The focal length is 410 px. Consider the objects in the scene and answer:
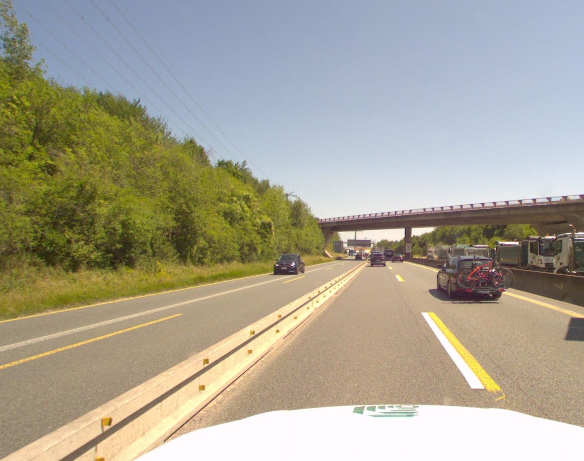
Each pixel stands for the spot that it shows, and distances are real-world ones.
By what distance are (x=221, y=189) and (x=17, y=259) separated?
26770 millimetres

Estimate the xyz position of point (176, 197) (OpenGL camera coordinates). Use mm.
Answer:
(-7140, 2105, -29480)

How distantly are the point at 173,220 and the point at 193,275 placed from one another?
4.85 meters

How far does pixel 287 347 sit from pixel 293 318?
5.67 feet

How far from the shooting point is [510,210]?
57808 millimetres

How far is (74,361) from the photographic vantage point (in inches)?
261

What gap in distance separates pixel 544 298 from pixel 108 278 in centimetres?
1820

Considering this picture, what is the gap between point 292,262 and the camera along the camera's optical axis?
106 ft

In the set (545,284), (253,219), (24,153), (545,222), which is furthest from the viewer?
(545,222)

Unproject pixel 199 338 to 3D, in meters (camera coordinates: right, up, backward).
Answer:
(-1.58, -1.95, -7.87)

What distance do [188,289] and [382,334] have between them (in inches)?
554

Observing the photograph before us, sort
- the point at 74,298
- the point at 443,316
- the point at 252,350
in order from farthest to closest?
the point at 74,298 > the point at 443,316 > the point at 252,350

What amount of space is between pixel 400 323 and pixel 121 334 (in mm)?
5517

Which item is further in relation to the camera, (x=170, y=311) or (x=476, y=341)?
(x=170, y=311)

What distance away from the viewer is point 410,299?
12.5 meters

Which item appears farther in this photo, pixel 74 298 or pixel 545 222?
pixel 545 222

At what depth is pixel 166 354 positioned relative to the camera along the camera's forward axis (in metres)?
6.79

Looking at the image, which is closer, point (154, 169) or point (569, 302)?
point (569, 302)

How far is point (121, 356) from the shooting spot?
22.3ft

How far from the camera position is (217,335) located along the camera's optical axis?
8.17 metres

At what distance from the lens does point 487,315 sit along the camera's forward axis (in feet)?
29.0

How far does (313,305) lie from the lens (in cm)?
1097

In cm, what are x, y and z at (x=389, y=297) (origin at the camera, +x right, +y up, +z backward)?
(340, -227, -1349)
